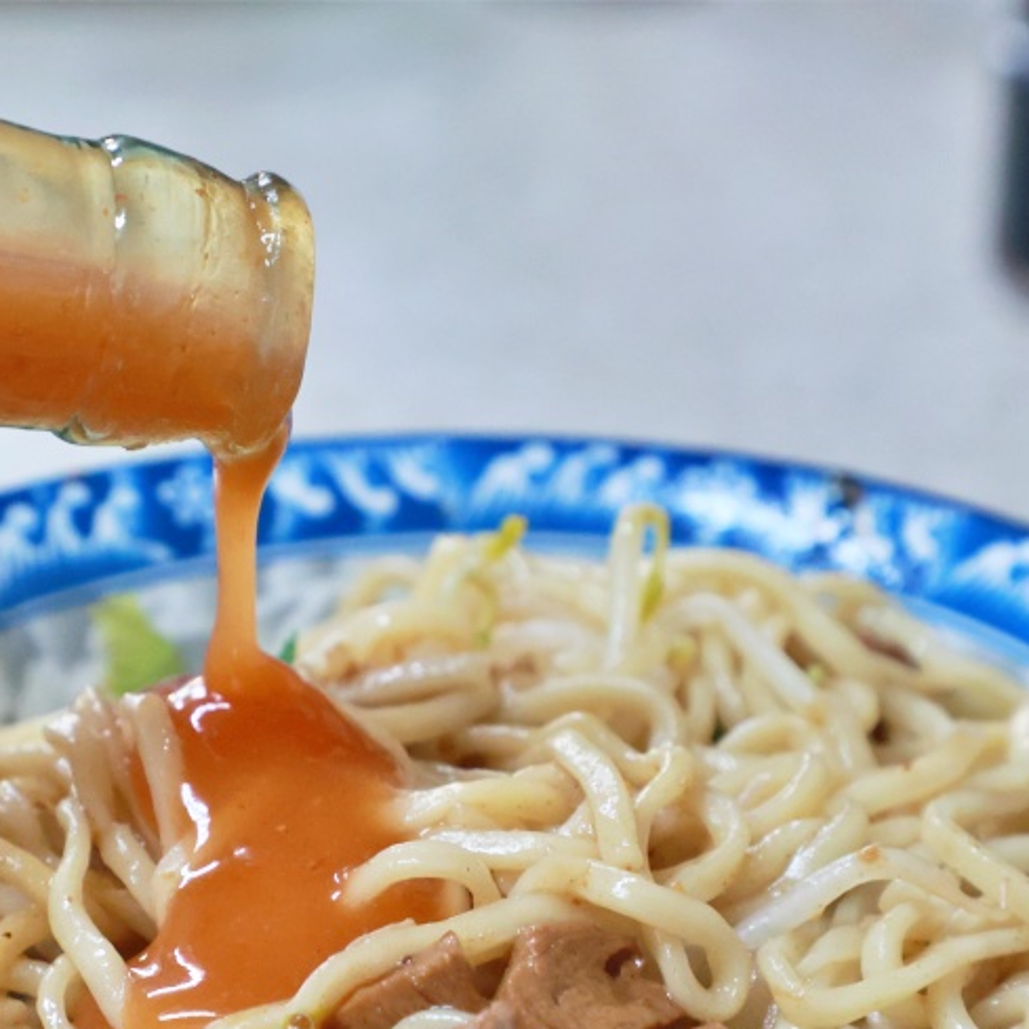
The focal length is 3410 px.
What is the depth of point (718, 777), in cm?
38.8
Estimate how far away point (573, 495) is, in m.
0.435
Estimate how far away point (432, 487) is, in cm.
43.8
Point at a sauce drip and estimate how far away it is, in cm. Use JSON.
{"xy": [264, 813], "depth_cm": 35.7}
